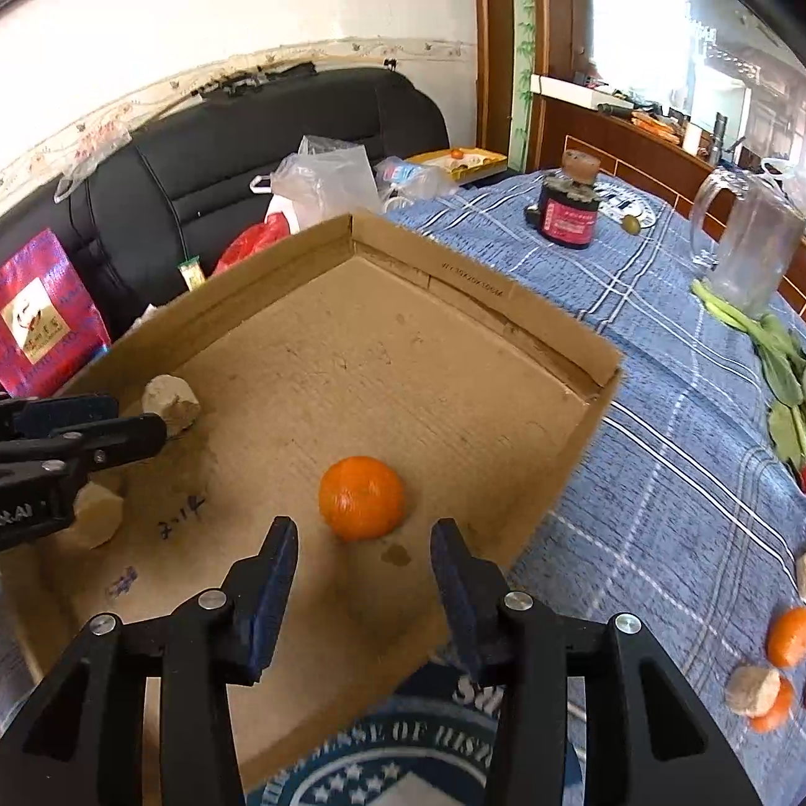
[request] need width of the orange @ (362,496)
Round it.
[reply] 3 centimeters
